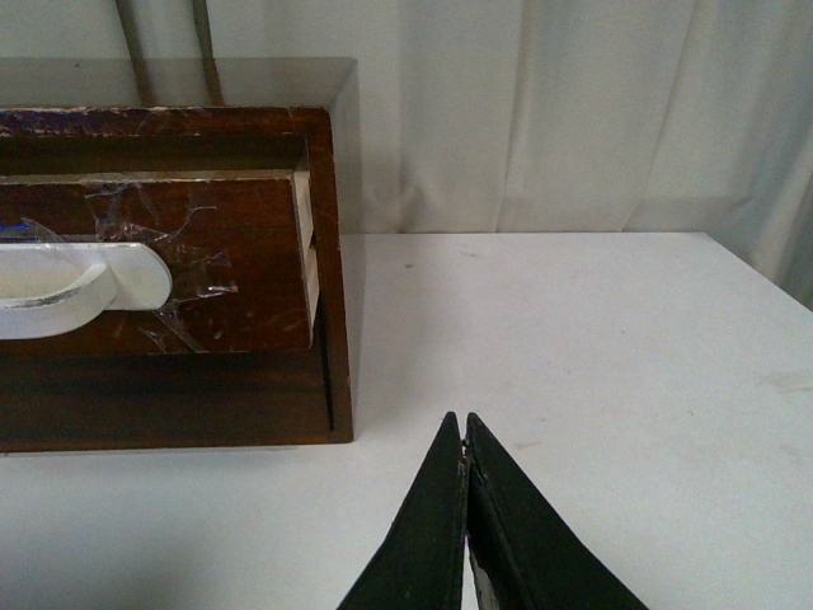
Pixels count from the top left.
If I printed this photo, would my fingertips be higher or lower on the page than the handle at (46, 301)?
lower

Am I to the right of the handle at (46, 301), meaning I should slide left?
yes

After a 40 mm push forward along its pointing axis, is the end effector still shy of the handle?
yes

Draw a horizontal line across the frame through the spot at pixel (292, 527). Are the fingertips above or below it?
above

